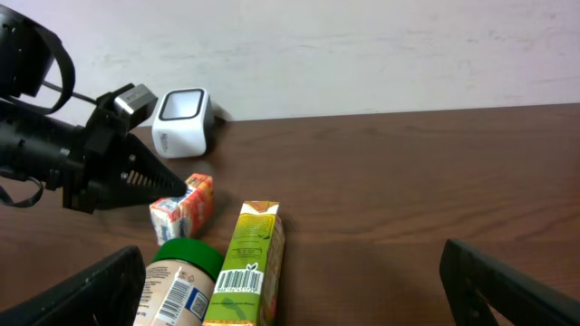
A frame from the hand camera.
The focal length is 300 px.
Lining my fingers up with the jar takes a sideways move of 3in left.
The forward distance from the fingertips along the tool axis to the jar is 4in.
